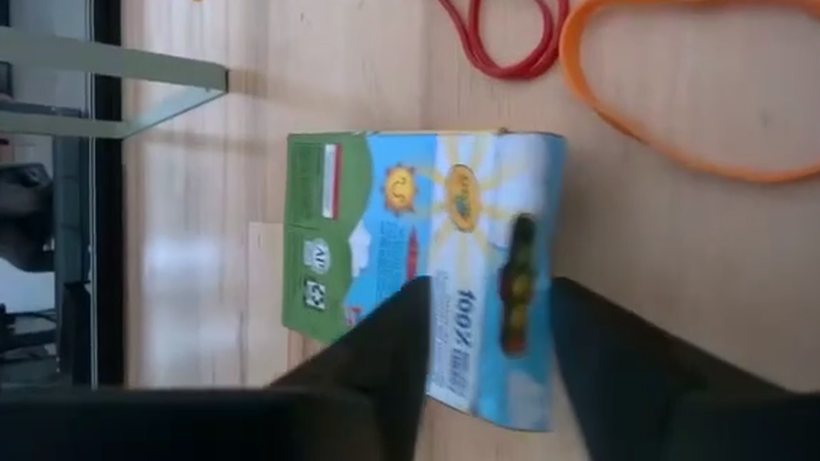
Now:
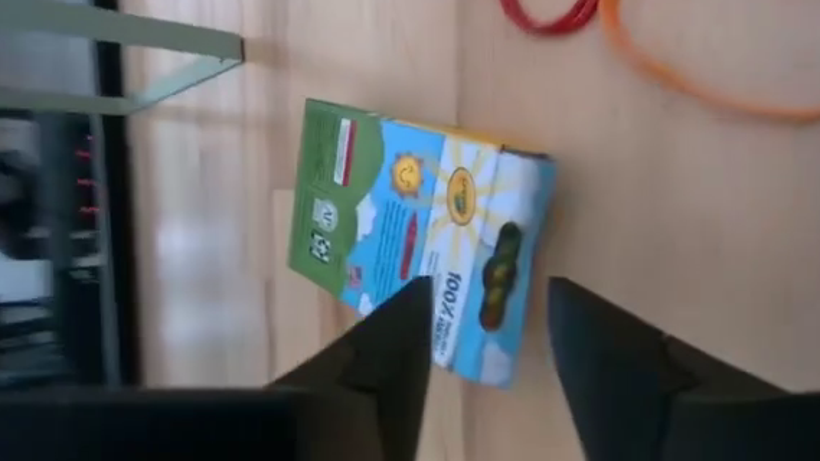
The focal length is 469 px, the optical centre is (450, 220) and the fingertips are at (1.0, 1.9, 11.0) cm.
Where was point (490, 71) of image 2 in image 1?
[454, 113]
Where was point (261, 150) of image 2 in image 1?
[242, 179]
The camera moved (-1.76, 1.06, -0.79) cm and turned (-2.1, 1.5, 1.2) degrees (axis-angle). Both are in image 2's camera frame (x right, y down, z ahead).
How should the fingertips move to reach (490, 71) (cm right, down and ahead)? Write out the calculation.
In image 1: (454, 113)
Lens distortion: small
Without the rotation = (454, 113) rotated by (2.1, -1.5, -1.2) degrees = (439, 95)
Disparity in x = 439 - 490 = -51 px
Pixels from centre = 439 - 450 = -11 px
Depth = (focal length * move right - pixels from centre * move ahead) / disparity = (469 * (-1.76) - (-11) * (-0.79)) / (-51) = (-825.44 - 8.69) / (-51) = -834.13 / (-51) = 16.4 cm
Right of the camera = (x - centre x) * depth / focal length = (490 - 450) * 16.4 / 469 = 1.4 cm
Down from the camera = (y - centre y) * depth / focal length = (71 - 220) * 16.4 / 469 = -5.2 cm
Offset = (right, down, depth) - fingertips = (1.4, -5.2, 16.4) - (1.0, 1.9, 11.0) = (0.4, -7.1, 5.4) cm
Between the fingers? no
